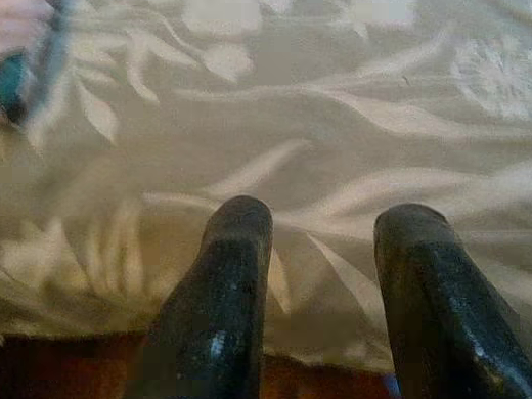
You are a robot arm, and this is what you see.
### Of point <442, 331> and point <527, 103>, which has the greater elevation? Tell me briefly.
Point <442, 331> is higher.

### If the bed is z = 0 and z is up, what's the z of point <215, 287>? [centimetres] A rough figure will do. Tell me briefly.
Its height is 14 centimeters.

